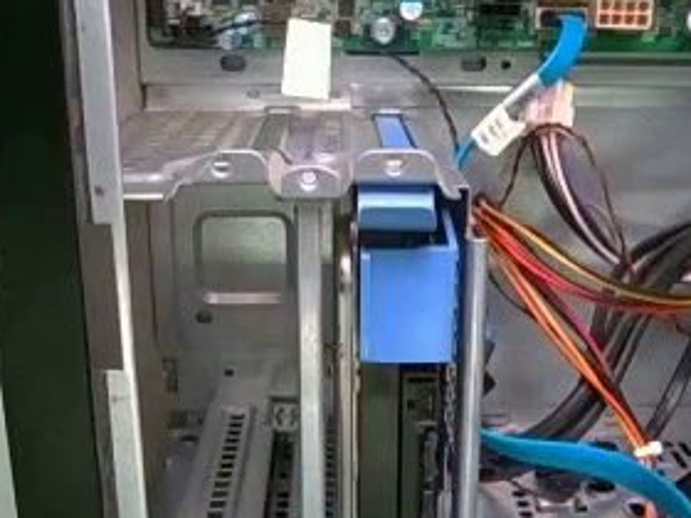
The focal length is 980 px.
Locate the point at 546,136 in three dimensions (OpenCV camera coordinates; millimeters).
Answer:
(70, -42, 340)

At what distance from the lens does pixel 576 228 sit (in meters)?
0.337

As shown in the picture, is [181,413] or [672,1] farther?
[181,413]

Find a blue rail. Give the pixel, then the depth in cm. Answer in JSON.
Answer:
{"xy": [403, 267], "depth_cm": 21.2}

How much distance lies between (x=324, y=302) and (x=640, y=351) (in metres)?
0.201

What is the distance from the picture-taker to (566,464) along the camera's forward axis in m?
0.269

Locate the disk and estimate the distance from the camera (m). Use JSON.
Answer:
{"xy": [403, 455], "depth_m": 0.228}

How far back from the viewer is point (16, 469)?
0.675 ft

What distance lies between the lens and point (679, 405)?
1.285 ft

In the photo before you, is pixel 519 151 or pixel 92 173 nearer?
pixel 92 173

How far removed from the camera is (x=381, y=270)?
0.212 meters

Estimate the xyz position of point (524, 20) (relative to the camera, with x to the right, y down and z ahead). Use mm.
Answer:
(60, -80, 332)

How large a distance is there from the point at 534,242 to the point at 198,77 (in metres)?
0.131

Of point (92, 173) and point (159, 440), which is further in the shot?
point (159, 440)

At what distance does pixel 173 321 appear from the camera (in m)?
0.375

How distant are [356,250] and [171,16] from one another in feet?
0.499

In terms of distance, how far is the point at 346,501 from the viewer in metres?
0.236

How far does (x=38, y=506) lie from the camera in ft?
0.684
